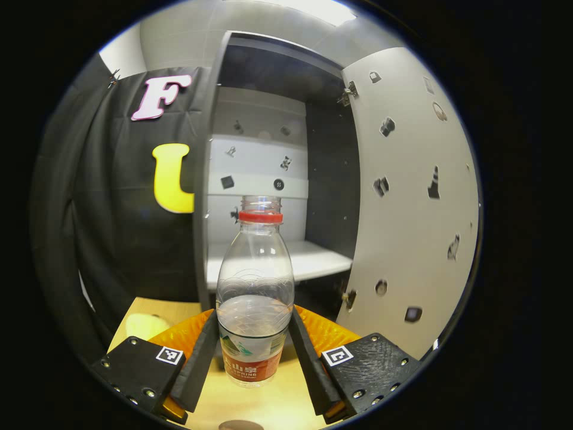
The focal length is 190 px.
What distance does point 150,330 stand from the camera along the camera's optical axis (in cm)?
30.5

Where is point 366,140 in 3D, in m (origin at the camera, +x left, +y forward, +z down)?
(-0.204, 0.403, -0.202)

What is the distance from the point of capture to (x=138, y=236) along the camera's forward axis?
580 mm

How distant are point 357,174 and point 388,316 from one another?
0.387 m

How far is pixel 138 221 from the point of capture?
0.578 metres

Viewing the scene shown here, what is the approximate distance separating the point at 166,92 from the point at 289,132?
0.651 m

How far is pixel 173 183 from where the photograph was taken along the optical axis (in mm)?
624

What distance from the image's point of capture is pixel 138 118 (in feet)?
1.791

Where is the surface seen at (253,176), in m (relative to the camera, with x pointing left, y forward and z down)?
(0.104, 0.594, -0.142)

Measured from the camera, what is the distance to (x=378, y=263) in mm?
377

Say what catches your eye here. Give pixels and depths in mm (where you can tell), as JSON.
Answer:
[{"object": "table", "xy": [266, 406]}, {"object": "upright bottle", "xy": [255, 286], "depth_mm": 108}, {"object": "cabinet", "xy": [279, 179], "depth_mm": 633}]

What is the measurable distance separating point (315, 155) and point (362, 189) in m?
0.264

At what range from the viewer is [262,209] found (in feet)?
0.382

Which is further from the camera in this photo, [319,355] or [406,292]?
[406,292]

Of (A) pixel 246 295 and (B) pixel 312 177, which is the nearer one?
(A) pixel 246 295

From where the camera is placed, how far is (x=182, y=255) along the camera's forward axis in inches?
25.85

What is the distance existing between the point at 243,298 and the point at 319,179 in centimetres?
55.7

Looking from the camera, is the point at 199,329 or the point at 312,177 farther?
the point at 312,177
